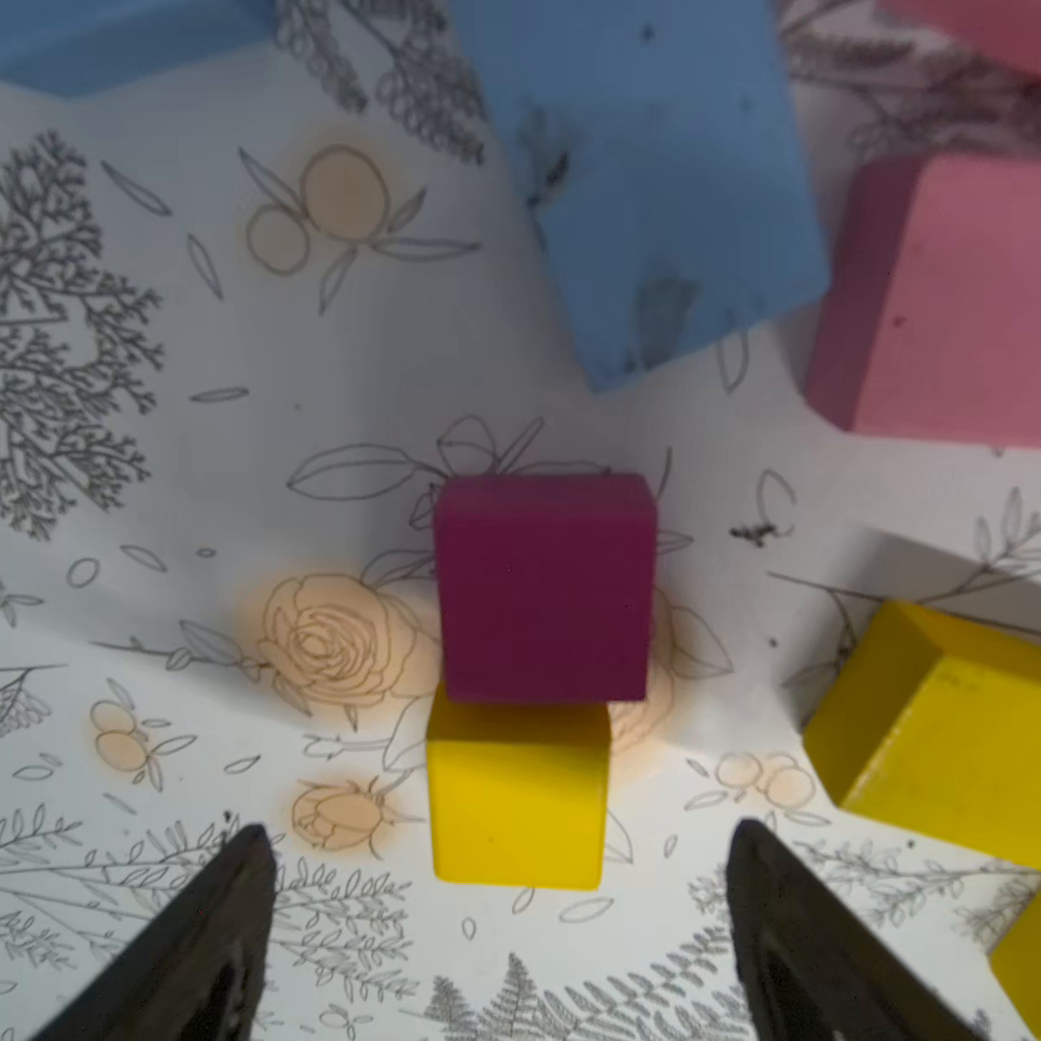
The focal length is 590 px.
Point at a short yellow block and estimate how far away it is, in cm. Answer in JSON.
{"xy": [978, 739], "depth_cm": 8.5}
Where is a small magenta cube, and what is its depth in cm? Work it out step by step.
Position in the image: (545, 544)
Opposite edges: (439, 590), (652, 587)
Size in pixels = √((652 - 439)² + (590 - 587)²) = 213 px
True size ≈ 2.9 cm
Depth = focal length × true size / size in pixels = 590 × 2.9 / 213 = 8.0 cm
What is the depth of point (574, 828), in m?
0.095
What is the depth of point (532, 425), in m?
0.088
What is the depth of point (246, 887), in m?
0.086
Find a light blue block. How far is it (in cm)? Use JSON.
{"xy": [637, 95], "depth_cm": 6.0}
